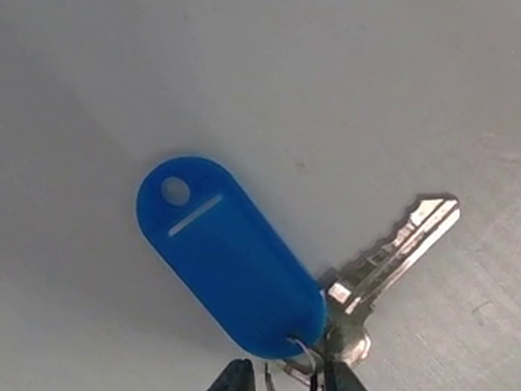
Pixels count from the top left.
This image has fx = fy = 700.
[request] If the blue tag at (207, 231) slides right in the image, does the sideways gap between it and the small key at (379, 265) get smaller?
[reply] yes
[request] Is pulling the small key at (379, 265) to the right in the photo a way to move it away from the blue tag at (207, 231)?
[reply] yes
